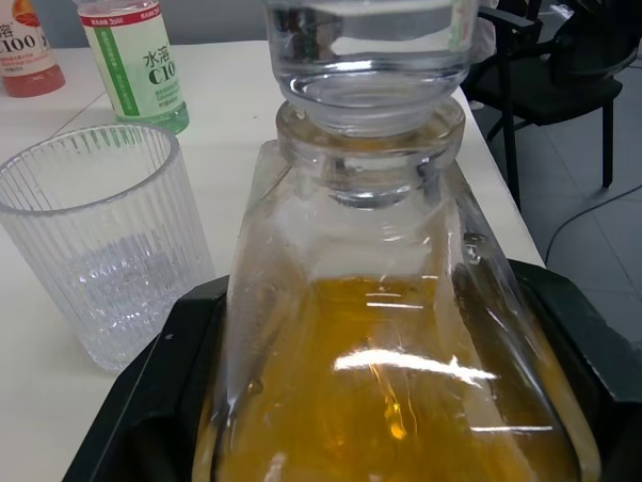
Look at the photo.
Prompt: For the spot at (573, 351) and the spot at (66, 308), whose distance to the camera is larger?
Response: spot at (66, 308)

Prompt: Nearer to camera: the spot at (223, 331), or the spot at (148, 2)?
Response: spot at (223, 331)

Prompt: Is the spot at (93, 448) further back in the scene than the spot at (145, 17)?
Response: No

